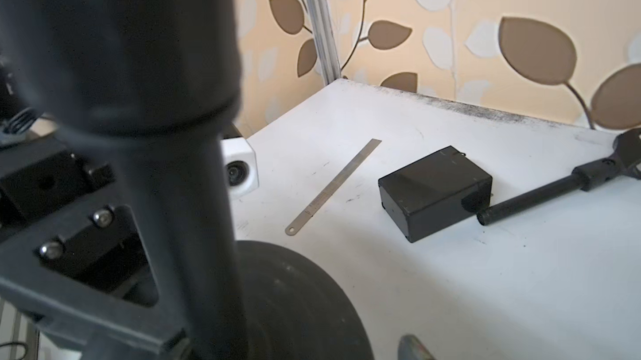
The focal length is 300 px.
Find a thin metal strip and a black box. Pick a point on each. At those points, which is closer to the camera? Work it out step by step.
Thin metal strip: pixel (291, 230), depth ≈ 41.3 cm
Black box: pixel (436, 191), depth ≈ 32.9 cm
Depths: 32.9 < 41.3
Closer: black box
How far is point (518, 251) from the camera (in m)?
0.298
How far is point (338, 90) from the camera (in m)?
0.687
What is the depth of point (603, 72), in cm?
35.9
